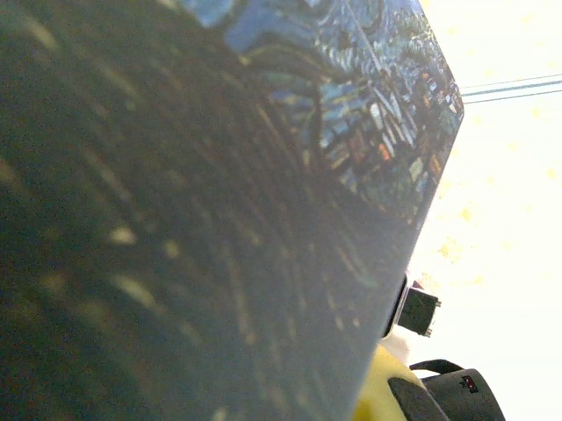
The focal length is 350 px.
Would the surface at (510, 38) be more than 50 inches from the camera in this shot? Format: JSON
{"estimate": false}

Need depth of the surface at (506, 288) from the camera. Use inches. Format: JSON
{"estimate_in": 27.3}

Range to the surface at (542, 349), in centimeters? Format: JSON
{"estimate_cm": 66.2}

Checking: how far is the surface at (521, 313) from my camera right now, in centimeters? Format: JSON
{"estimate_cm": 68.0}

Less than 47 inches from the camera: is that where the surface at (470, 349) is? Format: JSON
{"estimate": true}

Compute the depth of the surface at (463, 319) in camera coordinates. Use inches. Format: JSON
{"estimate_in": 27.2}

